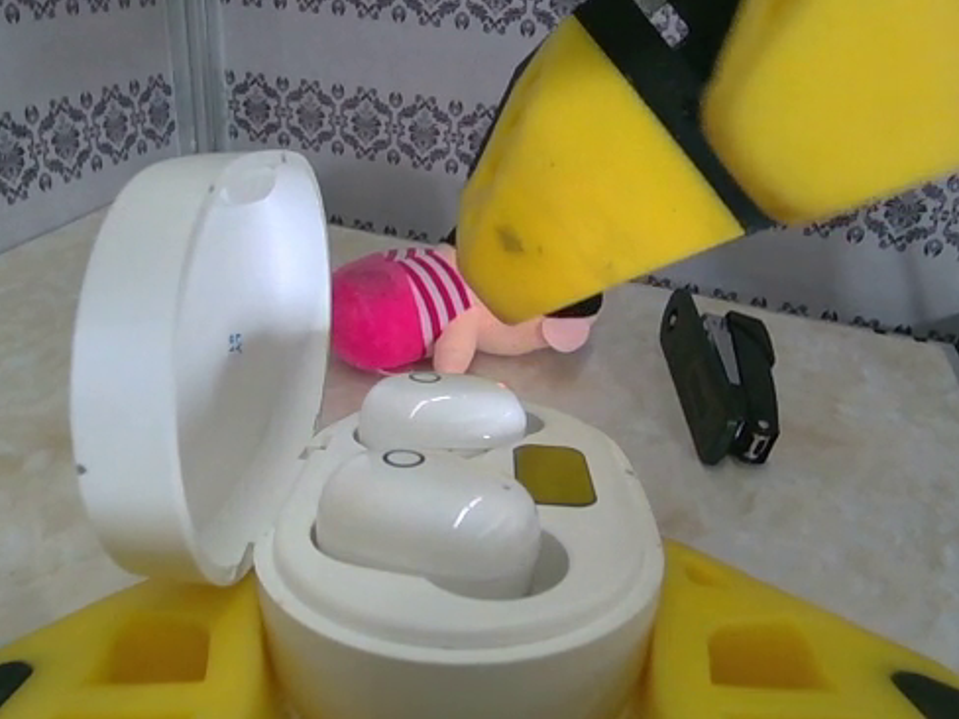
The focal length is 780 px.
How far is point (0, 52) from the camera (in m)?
0.57
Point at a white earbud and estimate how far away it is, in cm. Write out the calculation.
Pixel: (445, 519)
Endpoints: (325, 488), (539, 547)
Size in the image = √((539 − 325)² + (547 − 488)²) = 222 px
Real size ≈ 2.0 cm
Distance from the camera = focal length × real size ÷ size in the image = 780 × 2.0 ÷ 222 = 7.0 cm
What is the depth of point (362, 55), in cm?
71.9
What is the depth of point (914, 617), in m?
0.34
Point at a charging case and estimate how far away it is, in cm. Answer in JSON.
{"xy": [199, 358], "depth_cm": 6.9}
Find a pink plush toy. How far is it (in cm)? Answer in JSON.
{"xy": [405, 307], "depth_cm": 45.7}
